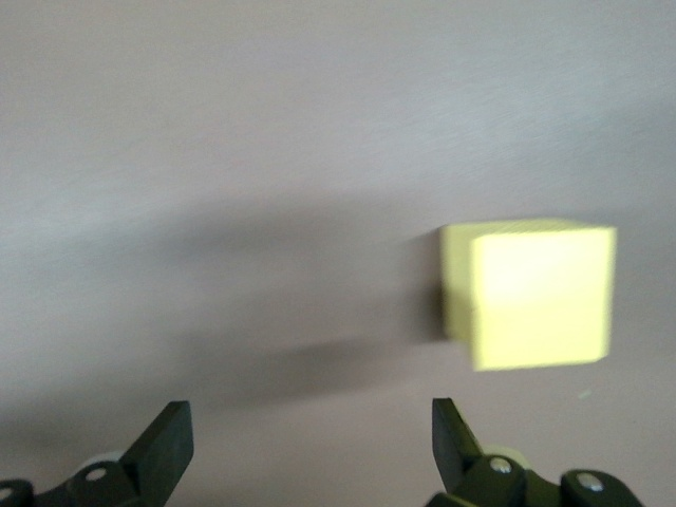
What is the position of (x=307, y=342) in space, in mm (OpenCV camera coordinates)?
(-20, 53, 249)

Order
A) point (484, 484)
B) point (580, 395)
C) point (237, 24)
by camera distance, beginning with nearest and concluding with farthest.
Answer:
point (484, 484)
point (237, 24)
point (580, 395)

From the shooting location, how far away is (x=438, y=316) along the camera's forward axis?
244 millimetres

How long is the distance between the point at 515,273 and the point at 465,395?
0.108 meters

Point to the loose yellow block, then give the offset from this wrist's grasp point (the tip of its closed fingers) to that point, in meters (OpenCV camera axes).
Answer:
(527,294), offset (0.093, -0.043, 0.016)

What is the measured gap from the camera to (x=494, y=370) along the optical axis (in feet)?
0.816

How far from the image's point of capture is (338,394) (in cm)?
25.4

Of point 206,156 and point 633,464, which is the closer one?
point 206,156

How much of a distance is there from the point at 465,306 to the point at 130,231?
195 mm

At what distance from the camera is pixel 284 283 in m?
0.243

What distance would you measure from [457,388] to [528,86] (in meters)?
0.179

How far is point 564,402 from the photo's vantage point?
251 mm

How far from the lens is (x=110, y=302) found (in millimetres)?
249

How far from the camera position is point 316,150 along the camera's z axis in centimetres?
23.0

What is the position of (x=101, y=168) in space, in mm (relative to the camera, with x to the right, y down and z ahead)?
(-139, -50, 236)

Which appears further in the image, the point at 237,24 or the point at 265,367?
the point at 265,367

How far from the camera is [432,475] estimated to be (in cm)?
26.2

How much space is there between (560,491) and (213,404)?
211 millimetres
